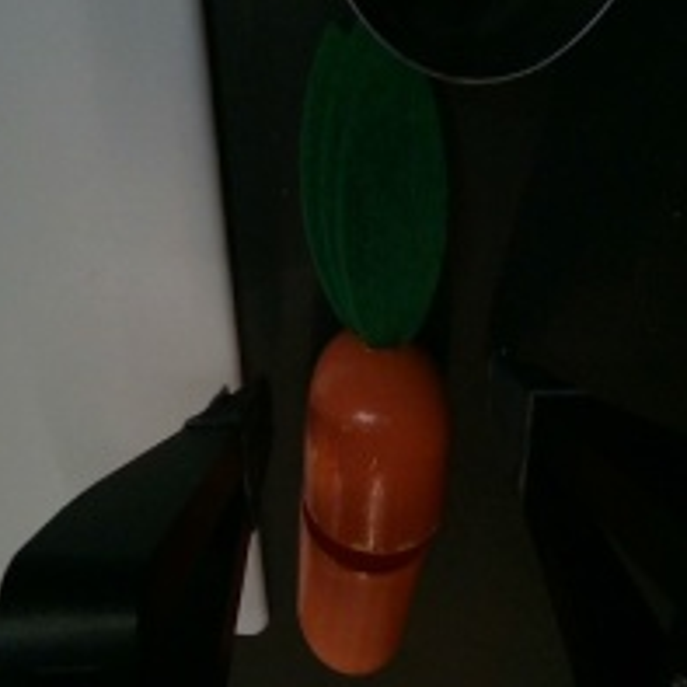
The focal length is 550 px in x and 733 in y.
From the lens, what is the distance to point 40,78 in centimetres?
11.1

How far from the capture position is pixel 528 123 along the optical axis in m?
0.108

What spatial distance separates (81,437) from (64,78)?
7.3 centimetres

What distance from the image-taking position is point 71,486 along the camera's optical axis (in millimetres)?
158

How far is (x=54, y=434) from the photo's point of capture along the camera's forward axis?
5.95 inches

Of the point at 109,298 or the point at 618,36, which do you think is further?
the point at 109,298

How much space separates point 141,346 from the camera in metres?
0.134

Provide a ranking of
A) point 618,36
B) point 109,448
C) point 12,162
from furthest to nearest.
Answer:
point 109,448 → point 12,162 → point 618,36

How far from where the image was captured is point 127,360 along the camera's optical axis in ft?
0.447

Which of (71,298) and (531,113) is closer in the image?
(531,113)

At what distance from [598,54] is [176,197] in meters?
0.087

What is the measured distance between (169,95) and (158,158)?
11 mm

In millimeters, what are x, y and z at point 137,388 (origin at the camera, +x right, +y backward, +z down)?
(-52, -139, 9)

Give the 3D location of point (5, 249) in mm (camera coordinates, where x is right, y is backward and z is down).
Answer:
(-80, -130, -17)

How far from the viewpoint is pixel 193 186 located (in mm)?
117

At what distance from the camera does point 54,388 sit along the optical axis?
5.69 inches

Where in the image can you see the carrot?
[371, 500]
